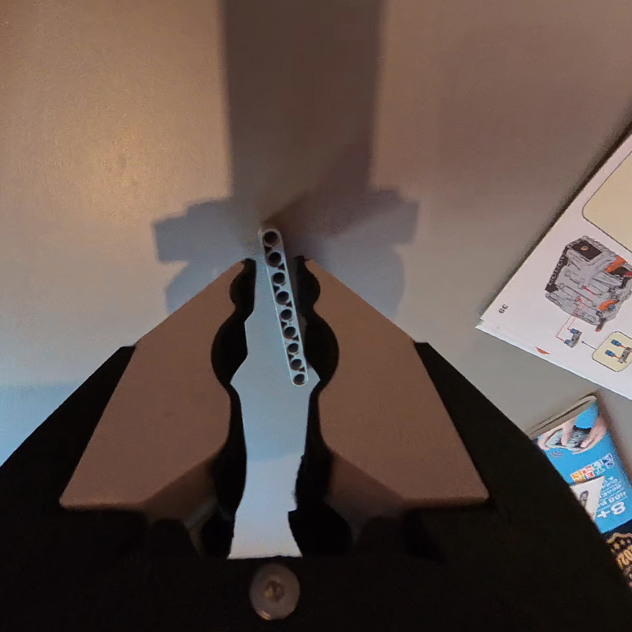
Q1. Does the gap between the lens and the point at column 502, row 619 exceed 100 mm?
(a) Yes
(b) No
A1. b

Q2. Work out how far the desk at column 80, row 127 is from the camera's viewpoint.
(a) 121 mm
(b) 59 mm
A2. a

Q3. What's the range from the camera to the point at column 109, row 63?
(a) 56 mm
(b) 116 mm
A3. b

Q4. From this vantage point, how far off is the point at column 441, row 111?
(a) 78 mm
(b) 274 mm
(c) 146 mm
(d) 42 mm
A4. c

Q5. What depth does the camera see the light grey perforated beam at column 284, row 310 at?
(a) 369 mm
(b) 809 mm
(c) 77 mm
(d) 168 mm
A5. d

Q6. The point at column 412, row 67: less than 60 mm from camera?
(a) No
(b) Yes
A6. a

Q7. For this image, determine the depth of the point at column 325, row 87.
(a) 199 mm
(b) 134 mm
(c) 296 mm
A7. b

